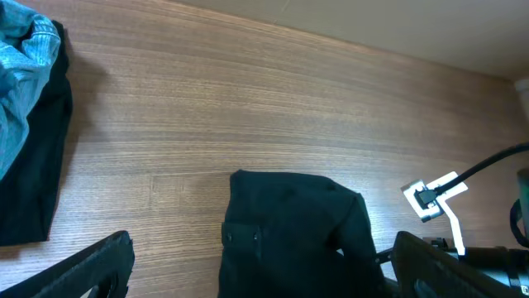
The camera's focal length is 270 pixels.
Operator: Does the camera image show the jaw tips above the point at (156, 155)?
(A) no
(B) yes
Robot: (A) no
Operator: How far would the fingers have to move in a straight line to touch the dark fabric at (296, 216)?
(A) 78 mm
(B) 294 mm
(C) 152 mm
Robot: (B) 294 mm
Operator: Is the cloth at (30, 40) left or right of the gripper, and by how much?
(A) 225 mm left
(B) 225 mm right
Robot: (A) 225 mm left
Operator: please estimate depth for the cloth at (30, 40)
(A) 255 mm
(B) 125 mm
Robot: (A) 255 mm
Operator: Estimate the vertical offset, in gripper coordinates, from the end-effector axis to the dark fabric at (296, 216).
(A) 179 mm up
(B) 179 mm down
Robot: (B) 179 mm down
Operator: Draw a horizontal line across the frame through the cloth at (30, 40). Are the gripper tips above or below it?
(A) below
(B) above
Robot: (A) below
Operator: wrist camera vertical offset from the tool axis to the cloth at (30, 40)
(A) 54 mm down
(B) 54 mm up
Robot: (B) 54 mm up
